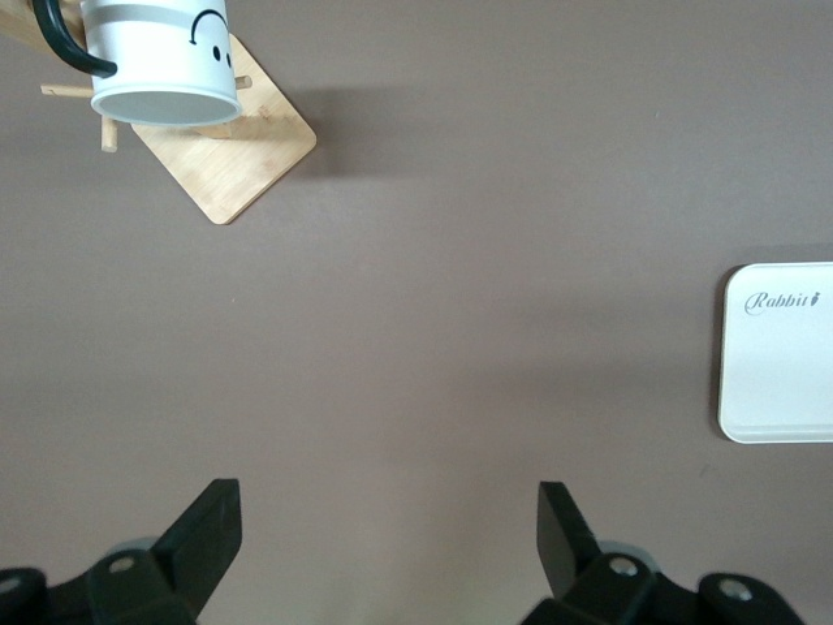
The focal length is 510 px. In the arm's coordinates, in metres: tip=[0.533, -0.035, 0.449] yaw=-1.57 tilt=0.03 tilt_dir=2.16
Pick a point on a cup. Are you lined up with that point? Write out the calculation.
Cup: at (163, 67)
Where the gripper would land: (421, 330)
Gap right in the image ~ -0.148 m
Gap up in the image ~ 0.203 m
Image right, in the arm's axes = (cos(yaw), sin(yaw)) = (cos(-1.57), sin(-1.57)) = (0.001, -1.000)
Image up, in the arm's axes = (-sin(yaw), cos(yaw)) = (1.000, 0.001)
Move = gap right * image right + gap up * image up = -0.148 * (0.001, -1.000) + 0.203 * (1.000, 0.001) = (0.203, 0.148) m
Target = tip + move = (0.533, -0.035) + (0.203, 0.148) = (0.736, 0.113) m
Length of the move = sqrt(0.203**2 + 0.148**2) = 0.251 m
Lined up (within 0.02 m)? 0.251 >= 0.02, so no
